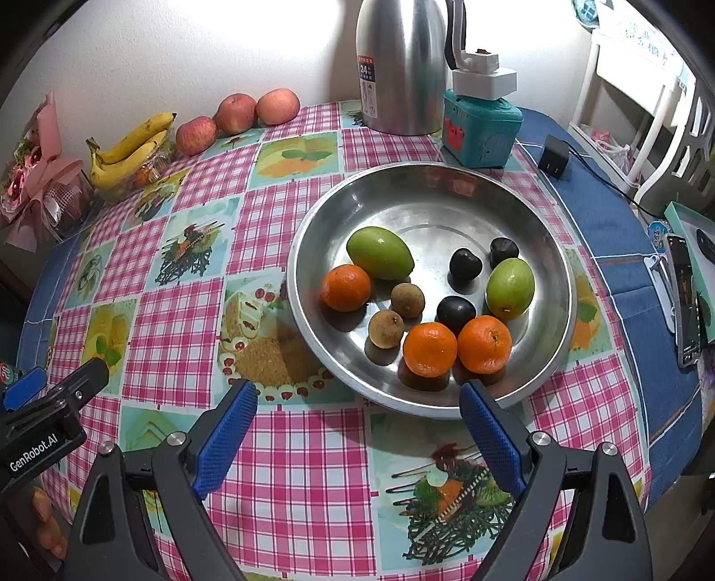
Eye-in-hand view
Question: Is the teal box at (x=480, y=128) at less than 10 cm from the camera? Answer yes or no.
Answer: No

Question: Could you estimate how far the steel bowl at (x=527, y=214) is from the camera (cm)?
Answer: About 21.2 cm

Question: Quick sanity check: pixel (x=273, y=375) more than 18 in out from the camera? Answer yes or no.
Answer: No

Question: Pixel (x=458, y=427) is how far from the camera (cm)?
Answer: About 16.6 cm

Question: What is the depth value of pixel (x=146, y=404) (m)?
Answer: About 0.191 m

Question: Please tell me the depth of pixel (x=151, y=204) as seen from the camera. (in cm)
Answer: About 32.3 cm

